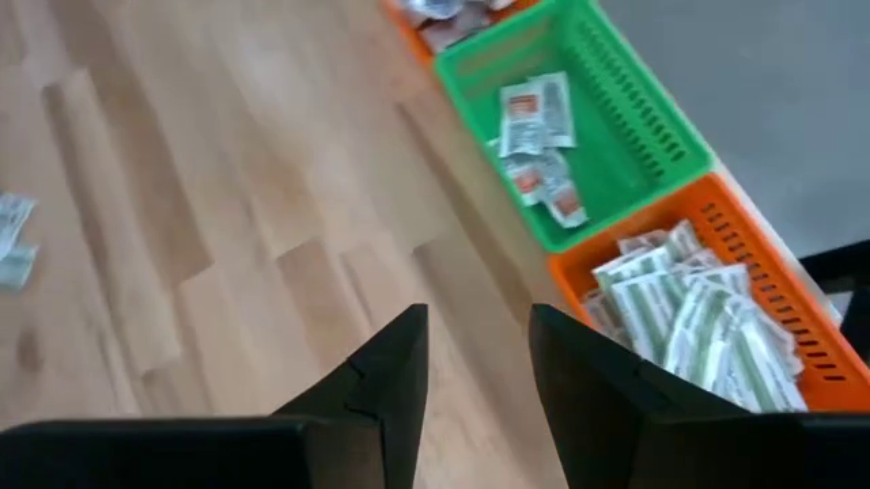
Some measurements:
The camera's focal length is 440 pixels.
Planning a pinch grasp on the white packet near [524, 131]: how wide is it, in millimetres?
29 millimetres
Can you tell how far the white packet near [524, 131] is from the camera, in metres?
0.319 metres
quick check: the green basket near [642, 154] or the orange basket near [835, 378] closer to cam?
the orange basket
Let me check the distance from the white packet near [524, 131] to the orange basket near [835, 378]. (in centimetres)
23.2 centimetres
